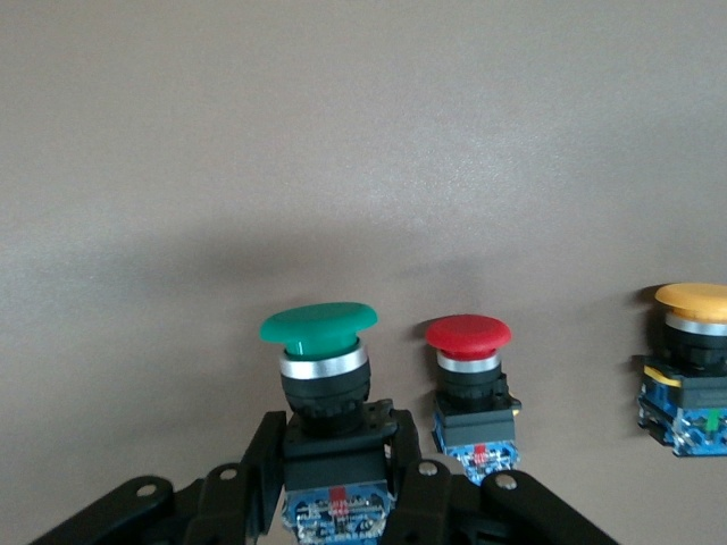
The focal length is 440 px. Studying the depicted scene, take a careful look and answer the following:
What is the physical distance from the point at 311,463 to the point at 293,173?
12.9 centimetres

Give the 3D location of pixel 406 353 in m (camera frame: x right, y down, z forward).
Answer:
(0.020, 0.040, 0.220)

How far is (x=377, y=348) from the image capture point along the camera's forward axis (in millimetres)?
219

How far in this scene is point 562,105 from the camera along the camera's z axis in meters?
0.206

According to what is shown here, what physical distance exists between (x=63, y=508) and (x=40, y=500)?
1.2 cm

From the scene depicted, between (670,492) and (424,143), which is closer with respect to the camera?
(424,143)

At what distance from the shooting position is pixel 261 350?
0.714ft

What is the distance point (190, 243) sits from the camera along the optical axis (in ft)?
0.688

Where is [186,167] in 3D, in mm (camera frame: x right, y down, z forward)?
(-84, -50, 205)

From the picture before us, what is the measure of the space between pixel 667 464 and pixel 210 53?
0.309 m

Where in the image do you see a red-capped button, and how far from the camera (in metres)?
[468, 334], 0.192 metres

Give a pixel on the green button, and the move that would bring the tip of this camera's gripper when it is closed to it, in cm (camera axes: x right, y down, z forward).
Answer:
[319,329], offset (-0.3, -4.3, -3.0)

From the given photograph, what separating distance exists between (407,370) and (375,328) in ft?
0.089

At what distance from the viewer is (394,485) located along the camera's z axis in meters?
0.129

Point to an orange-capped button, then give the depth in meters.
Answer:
(693, 300), 0.199 meters

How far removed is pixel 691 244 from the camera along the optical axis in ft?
0.710

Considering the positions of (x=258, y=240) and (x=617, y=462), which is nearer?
(x=258, y=240)

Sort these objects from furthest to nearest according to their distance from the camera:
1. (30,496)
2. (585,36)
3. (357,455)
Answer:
(30,496), (585,36), (357,455)

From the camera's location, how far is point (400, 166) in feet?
0.681

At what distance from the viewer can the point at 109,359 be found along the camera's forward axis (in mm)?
216
